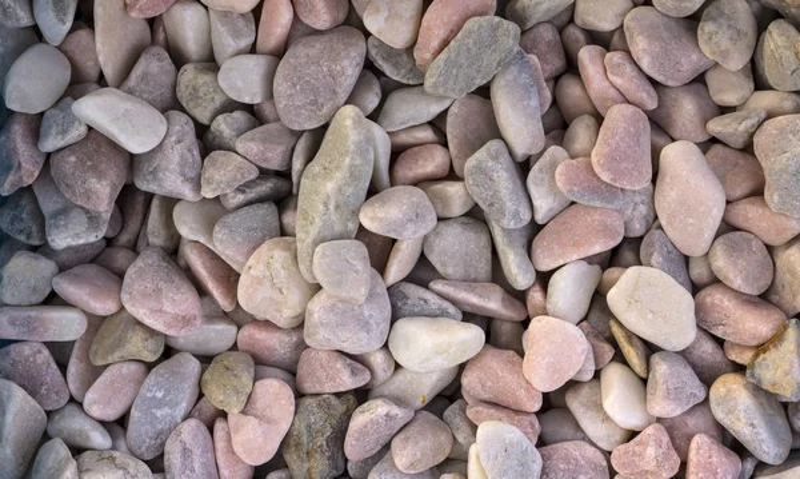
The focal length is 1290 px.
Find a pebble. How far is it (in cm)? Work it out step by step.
Location: (686, 204)
Edge pixels: (679, 142), (698, 255)
Apparent size = sqrt((698 - 679)^2 + (255 - 142)^2) = 115 px
Real size: about 4.0 cm
Depth = focal length * real size / apparent size = 1290 * 4.0 / 115 = 44.9 cm
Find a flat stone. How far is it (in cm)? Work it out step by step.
Location: (334, 186)
Edge pixels: (304, 276), (359, 110)
Apparent size = sqrt((359 - 304)^2 + (276 - 110)^2) = 175 px
Real size: about 6.0 cm
Depth = focal length * real size / apparent size = 1290 * 6.0 / 175 = 44.2 cm
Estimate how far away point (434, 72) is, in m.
0.44
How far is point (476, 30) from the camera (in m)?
0.44
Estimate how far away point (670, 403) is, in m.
0.44
